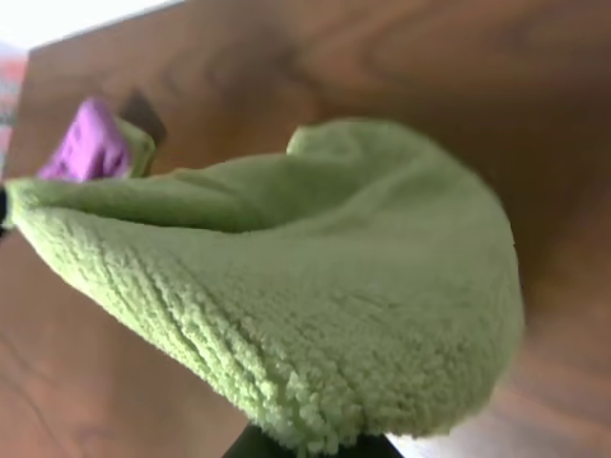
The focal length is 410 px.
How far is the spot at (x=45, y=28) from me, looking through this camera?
76.1 cm.
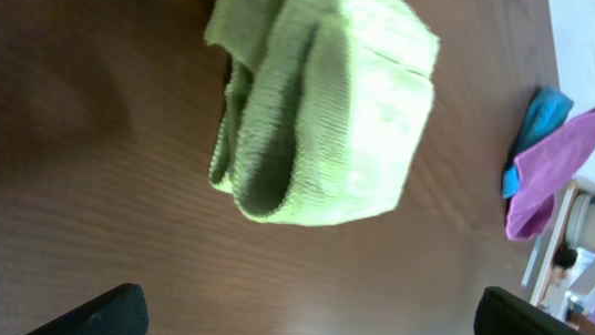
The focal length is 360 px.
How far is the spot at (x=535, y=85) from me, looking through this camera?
54.6 cm.
